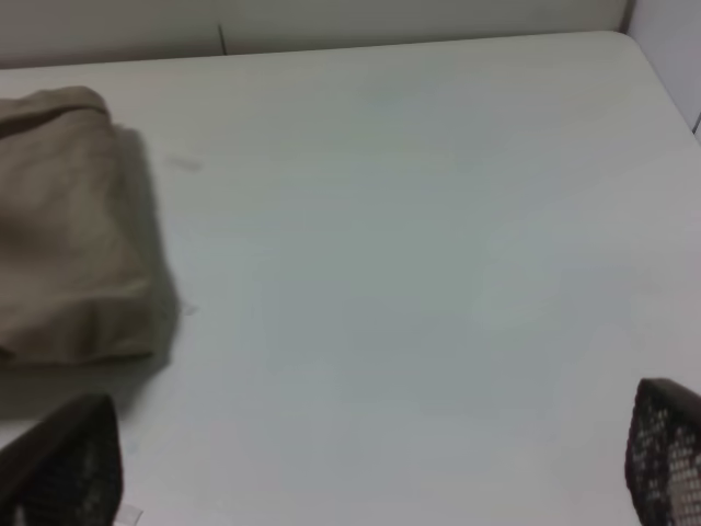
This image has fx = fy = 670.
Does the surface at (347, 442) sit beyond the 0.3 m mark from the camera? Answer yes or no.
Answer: yes
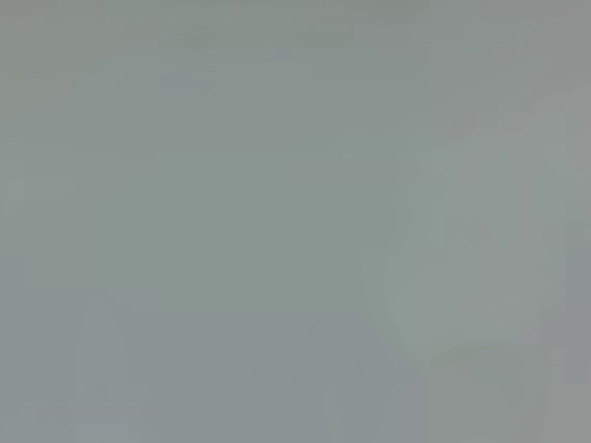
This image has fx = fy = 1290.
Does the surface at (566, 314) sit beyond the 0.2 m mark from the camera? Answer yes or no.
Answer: yes
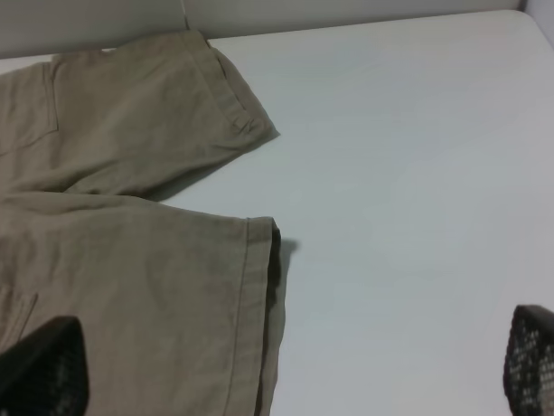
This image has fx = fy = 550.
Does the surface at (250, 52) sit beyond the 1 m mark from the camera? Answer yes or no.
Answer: no
